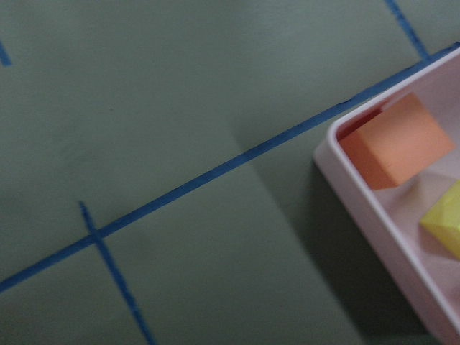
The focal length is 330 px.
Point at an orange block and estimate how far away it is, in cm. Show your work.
Pixel: (395, 140)
Edges: (377, 115), (416, 173)
Size in pixels = √((416 − 377)² + (173 − 115)²) = 70 px
Real size ≈ 5.9 cm
Depth = focal length × real size / size in pixels = 330 × 5.9 / 70 = 27.8 cm
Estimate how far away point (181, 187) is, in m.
0.35
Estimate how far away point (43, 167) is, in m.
0.35
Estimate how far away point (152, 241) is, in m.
0.34
